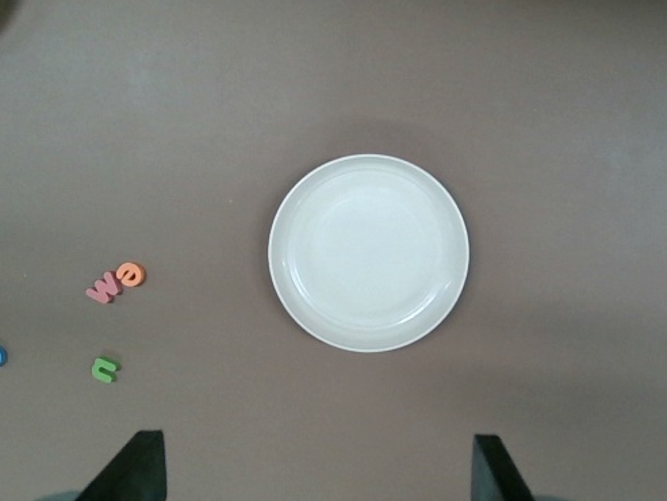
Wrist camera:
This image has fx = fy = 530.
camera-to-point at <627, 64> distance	50 centimeters.
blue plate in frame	No.
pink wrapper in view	No.
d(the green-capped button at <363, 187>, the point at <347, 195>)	Not found.
